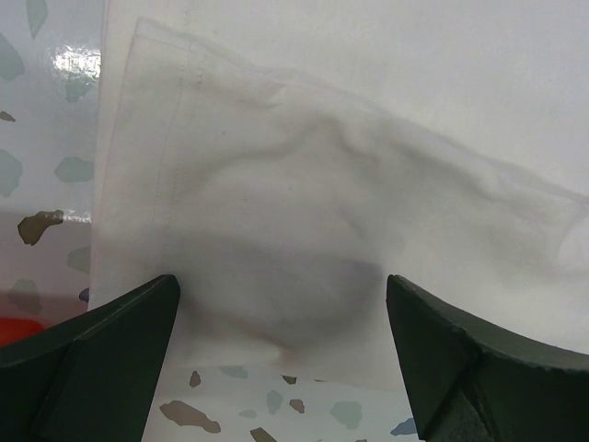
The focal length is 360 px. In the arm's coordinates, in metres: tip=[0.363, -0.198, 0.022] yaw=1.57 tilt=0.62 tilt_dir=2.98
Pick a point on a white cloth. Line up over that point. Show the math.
White cloth: pixel (260, 184)
Spot straight below the gripper: (278, 274)
Error right in the picture ≈ -0.008 m
Error up in the picture ≈ 0.039 m
Picture right, in the arm's axes = (cos(yaw), sin(yaw)) = (cos(1.57), sin(1.57)) = (0.001, 1.000)
Picture up, in the arm's axes = (-sin(yaw), cos(yaw)) = (-1.000, 0.001)
Move = error right · picture right + error up · picture up = -0.008 · (0.001, 1.000) + 0.039 · (-1.000, 0.001) = (-0.039, -0.008) m
New position = tip + move = (0.363, -0.198) + (-0.039, -0.008) = (0.324, -0.206) m
Distance to move = √((-0.039)² + (-0.008)²) = 0.040 m
Lined up already (within 0.02 m)? 0.040 ≥ 0.02, so no
